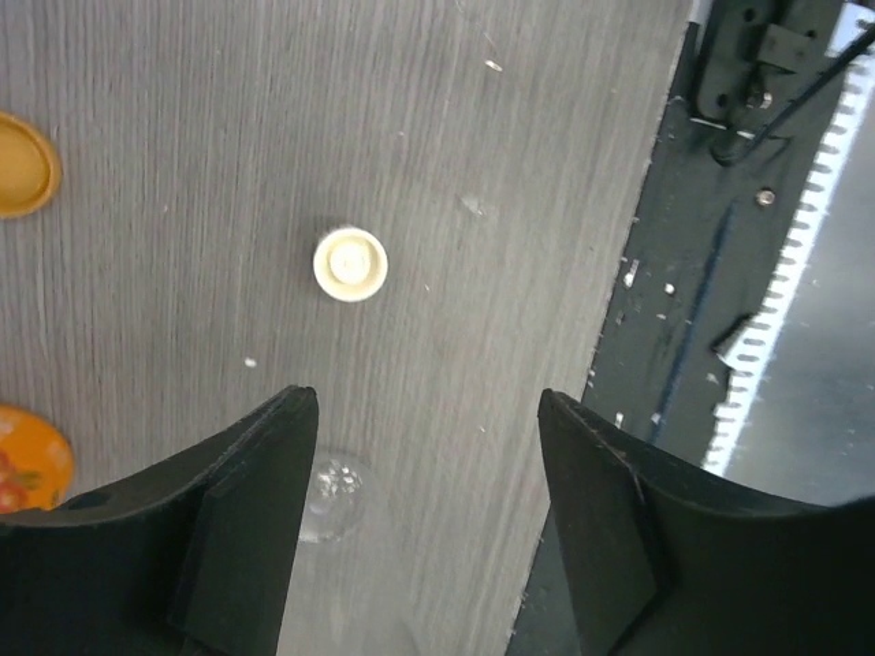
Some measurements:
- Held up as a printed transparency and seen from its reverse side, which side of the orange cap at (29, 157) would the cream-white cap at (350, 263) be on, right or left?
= left
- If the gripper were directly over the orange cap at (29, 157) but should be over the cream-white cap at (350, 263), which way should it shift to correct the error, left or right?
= right
